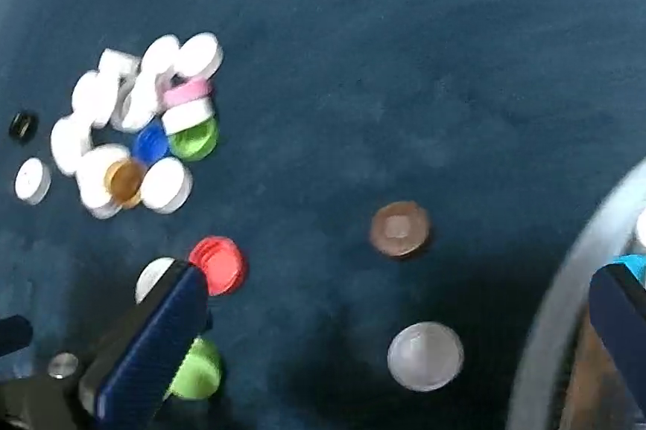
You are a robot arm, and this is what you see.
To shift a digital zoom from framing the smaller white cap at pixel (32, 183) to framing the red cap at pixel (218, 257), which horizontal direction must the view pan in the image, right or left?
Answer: right
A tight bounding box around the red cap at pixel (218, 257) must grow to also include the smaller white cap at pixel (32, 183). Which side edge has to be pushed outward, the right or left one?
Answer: left
